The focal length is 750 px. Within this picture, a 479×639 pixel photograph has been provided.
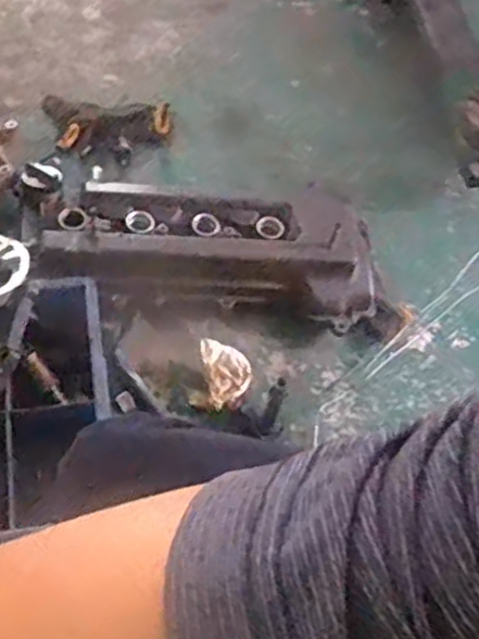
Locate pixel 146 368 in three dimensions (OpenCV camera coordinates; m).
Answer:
(-0.119, 0.063, 0.949)

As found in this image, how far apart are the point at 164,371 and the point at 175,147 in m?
0.364

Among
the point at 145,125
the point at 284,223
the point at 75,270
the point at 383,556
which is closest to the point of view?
the point at 383,556

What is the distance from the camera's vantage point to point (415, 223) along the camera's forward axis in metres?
1.128

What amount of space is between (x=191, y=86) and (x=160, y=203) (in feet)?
0.887

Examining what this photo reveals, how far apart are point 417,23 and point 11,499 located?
0.934 meters

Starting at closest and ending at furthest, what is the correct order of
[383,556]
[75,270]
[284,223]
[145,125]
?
[383,556]
[75,270]
[284,223]
[145,125]

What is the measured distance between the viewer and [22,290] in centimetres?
86.2

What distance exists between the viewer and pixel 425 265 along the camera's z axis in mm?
1095

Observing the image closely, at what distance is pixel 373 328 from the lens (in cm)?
102.0

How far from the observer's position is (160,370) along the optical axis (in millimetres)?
957

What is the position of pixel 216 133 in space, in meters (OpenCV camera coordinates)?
(-0.036, -0.281, 1.147)

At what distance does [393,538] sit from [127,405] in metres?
0.808

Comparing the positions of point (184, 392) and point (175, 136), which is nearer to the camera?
point (184, 392)

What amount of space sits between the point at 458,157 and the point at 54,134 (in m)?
0.570

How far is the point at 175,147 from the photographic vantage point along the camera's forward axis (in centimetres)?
112.6

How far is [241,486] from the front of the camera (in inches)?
6.56

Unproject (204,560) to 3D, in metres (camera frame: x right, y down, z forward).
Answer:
(-0.007, 0.048, 0.147)

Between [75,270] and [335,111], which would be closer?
[75,270]

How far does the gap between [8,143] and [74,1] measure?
0.427m

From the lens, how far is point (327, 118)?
3.894 feet

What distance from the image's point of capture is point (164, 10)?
125.0 centimetres

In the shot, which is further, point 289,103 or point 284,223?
point 289,103
